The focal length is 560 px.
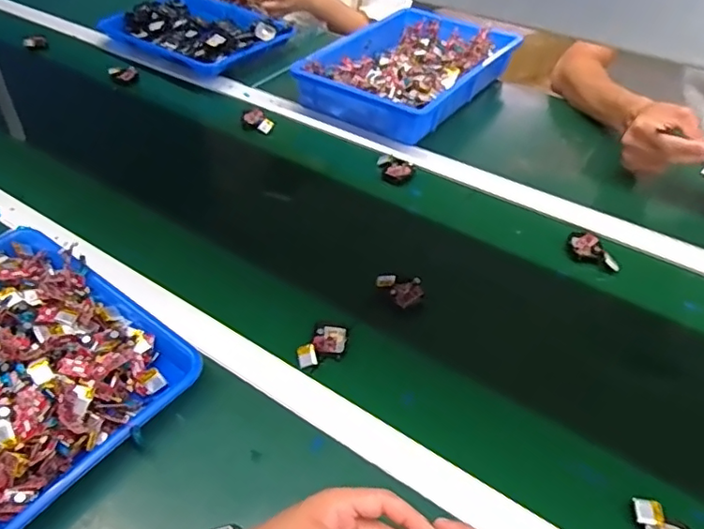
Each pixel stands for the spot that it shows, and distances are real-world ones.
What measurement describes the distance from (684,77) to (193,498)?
98.4 centimetres

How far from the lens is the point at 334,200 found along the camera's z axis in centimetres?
145.3

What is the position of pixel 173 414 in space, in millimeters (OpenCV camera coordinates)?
(-170, 142, 513)

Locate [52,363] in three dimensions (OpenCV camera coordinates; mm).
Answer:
(-274, 90, 486)

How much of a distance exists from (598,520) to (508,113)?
0.702m

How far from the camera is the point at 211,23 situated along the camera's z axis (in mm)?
1096

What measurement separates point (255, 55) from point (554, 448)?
2.629 feet

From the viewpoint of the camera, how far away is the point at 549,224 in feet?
2.406

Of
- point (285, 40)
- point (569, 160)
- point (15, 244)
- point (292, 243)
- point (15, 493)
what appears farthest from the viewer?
point (292, 243)

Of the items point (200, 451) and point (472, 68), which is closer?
point (200, 451)

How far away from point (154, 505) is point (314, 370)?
0.643 feet

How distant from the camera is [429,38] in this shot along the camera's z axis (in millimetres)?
1081

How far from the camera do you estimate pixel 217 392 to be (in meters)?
0.526

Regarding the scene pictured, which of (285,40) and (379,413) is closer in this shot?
(379,413)

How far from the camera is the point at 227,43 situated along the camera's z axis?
0.984 metres

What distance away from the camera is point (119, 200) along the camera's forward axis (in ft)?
3.234

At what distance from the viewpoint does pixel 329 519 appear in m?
0.388

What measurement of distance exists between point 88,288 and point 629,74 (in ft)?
3.043

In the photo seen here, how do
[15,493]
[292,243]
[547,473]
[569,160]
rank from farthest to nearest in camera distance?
1. [292,243]
2. [569,160]
3. [547,473]
4. [15,493]

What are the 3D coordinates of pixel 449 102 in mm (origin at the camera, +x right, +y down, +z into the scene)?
(142, -240, 883)

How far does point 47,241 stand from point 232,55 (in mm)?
479

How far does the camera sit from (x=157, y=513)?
1.469 ft

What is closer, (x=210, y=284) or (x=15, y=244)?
(x=15, y=244)
